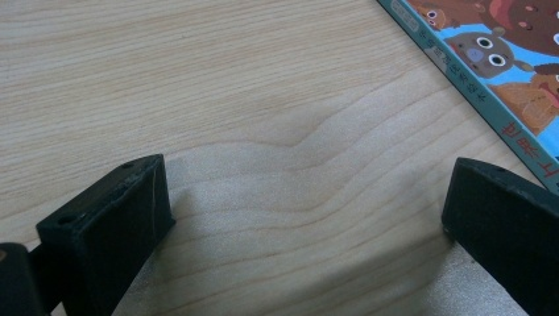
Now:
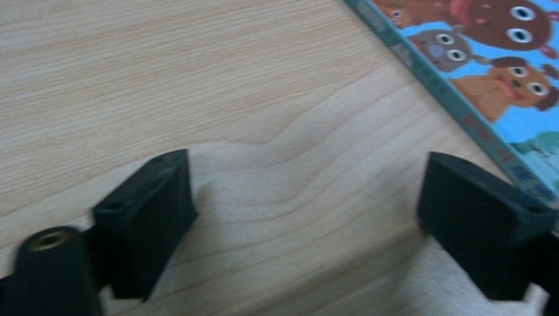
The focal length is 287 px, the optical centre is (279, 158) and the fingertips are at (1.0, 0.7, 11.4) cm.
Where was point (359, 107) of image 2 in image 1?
[390, 111]
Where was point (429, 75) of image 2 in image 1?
[466, 81]
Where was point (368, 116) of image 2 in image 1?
[400, 122]
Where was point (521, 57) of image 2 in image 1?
out of view
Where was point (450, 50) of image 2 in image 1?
[490, 55]
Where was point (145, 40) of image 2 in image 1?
[168, 33]
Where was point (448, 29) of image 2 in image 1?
[488, 32]
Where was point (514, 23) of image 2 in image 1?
out of view
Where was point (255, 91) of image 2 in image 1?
[281, 91]
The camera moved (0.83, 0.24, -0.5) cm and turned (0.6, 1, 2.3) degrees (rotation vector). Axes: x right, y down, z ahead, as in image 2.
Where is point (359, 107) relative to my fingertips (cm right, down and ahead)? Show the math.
Match in image 1: (390, 111)
Lens distortion: small
With the camera's turn undone = (390, 111) rotated by (-0.6, -1, -2.3) degrees = (382, 110)
Parallax in x = 382 - 359 = 23 px
Pixels from centre = 382 - 279 = 103 px
Depth = (focal length × move right - pixels from centre × move ahead) / parallax = (287 × 0.83 - 103 × (-0.5)) / 23 = (238.21 - (-51.5)) / 23 = 289.71 / 23 = 12.6 cm
Right of the camera = (x - centre x) × depth / focal length = (359 - 279) × 12.6 / 287 = 3.5 cm
Down from the camera = (y - centre y) × depth / focal length = (107 - 158) × 12.6 / 287 = -2.2 cm
Offset = (right, down, depth) - fingertips = (3.5, -2.2, 12.6) - (1.0, 0.7, 11.4) = (2.5, -2.9, 1.2) cm
Would the fingertips close on that exact spot? no
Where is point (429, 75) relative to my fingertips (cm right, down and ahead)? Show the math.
Match in image 1: (466, 81)
Lens distortion: small
With the camera's turn undone = (466, 81) rotated by (-0.6, -1, -2.3) degrees = (455, 78)
Parallax in x = 455 - 429 = 26 px
Pixels from centre = 455 - 279 = 176 px
Depth = (focal length × move right - pixels from centre × move ahead) / parallax = (287 × 0.83 - 176 × (-0.5)) / 26 = (238.21 - (-88)) / 26 = 326.21 / 26 = 12.5 cm
Right of the camera = (x - centre x) × depth / focal length = (429 - 279) × 12.5 / 287 = 6.5 cm
Down from the camera = (y - centre y) × depth / focal length = (75 - 158) × 12.5 / 287 = -3.6 cm
Offset = (right, down, depth) - fingertips = (6.5, -3.6, 12.5) - (1.0, 0.7, 11.4) = (5.5, -4.3, 1.1) cm
Would the fingertips close on that exact spot? no
